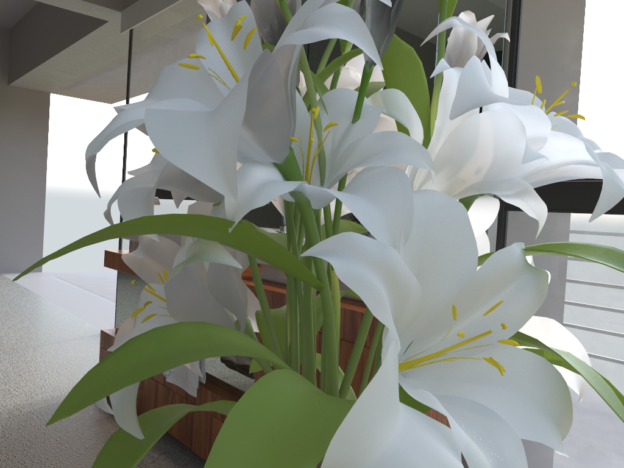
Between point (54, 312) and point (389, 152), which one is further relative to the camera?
point (54, 312)

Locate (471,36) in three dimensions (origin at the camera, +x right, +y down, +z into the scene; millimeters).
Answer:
(152, -183, 515)

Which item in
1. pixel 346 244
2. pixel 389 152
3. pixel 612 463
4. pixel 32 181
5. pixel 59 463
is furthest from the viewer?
pixel 32 181

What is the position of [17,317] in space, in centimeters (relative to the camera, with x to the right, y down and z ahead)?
(-232, 70, 425)

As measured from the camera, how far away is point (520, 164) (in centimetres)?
39

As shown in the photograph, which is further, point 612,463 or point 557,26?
point 557,26

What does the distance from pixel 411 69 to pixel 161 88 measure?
0.20 metres

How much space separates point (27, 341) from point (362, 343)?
12.3 feet

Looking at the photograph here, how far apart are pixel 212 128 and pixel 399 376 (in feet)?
0.70

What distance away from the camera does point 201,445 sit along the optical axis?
193 cm

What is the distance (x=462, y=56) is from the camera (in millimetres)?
514

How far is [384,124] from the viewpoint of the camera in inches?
21.2

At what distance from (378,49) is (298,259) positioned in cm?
16

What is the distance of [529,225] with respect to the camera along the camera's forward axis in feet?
18.6

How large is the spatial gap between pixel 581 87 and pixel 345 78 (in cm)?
347

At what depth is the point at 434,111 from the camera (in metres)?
0.47

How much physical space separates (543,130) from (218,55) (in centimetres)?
23

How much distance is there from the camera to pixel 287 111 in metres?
0.32

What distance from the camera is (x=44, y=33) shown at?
5449 millimetres

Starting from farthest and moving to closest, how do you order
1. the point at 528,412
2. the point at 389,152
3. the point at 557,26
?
1. the point at 557,26
2. the point at 389,152
3. the point at 528,412

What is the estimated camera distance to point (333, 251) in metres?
0.30

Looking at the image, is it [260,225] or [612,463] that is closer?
[260,225]

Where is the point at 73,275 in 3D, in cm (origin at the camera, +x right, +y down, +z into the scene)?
(-305, 59, 690)
